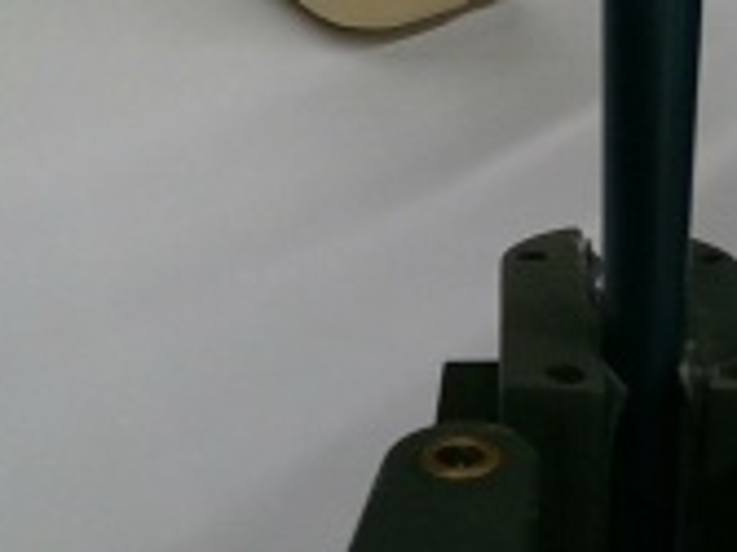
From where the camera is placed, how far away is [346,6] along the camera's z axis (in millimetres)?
273

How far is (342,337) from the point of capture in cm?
21.3

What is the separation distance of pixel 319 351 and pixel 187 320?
0.092ft

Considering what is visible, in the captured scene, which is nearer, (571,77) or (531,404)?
(531,404)

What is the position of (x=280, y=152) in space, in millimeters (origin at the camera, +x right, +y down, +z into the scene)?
(-21, -31, 250)

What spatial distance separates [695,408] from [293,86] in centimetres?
20.5

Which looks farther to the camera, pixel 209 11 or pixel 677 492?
pixel 209 11

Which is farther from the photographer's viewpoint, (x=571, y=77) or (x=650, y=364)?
(x=571, y=77)

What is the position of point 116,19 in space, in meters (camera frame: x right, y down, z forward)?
(-0.065, -0.068, 0.277)

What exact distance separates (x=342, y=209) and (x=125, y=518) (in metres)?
0.092

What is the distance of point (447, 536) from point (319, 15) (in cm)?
23.8

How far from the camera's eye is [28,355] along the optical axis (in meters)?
0.201

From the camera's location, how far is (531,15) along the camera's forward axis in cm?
31.3

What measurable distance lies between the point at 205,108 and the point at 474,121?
7.1 cm

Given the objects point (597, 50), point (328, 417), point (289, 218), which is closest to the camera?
point (328, 417)

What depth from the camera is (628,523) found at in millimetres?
87

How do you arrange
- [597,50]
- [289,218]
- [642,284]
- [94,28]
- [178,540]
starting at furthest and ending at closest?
[597,50] → [94,28] → [289,218] → [178,540] → [642,284]

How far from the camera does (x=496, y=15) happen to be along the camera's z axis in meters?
0.309

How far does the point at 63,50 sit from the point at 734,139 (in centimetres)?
19.0

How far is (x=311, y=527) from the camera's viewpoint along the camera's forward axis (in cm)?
18.1

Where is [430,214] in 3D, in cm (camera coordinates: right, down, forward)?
(1.6, -1.5, 24.3)

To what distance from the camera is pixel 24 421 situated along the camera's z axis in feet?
0.625

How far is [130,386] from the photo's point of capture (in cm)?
19.8
